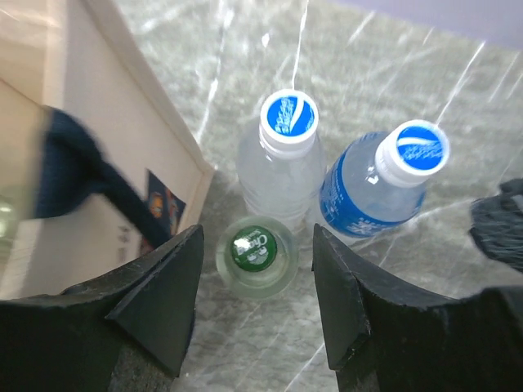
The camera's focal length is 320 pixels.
Suppose the green-capped bottle near (257,251) leans over sideways onto the Pocari Sweat bottle near (373,188). Which side of the green-capped bottle near (257,251) should be propped, left or right, camera's view?
right
If you had to point to where the Pocari Sweat bottle near (373,188) is, would you point right or left of centre?
right
When handing tools across in bottom-to-top image order, which of the green-capped bottle near (257,251) or the Pocari Sweat bottle near (373,188) passes over last?
the Pocari Sweat bottle
